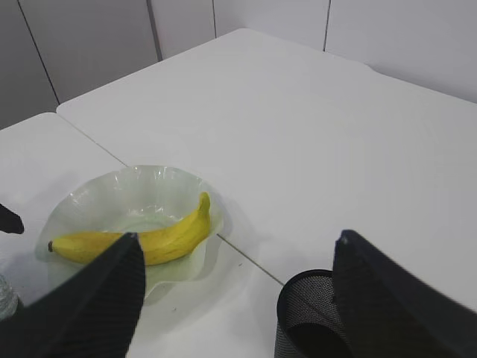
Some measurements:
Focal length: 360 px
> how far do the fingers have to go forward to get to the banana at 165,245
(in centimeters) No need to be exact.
About 27 cm, forward only.
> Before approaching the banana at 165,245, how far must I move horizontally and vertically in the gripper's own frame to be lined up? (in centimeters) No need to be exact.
It's 8 cm left and 20 cm down in the gripper's frame.
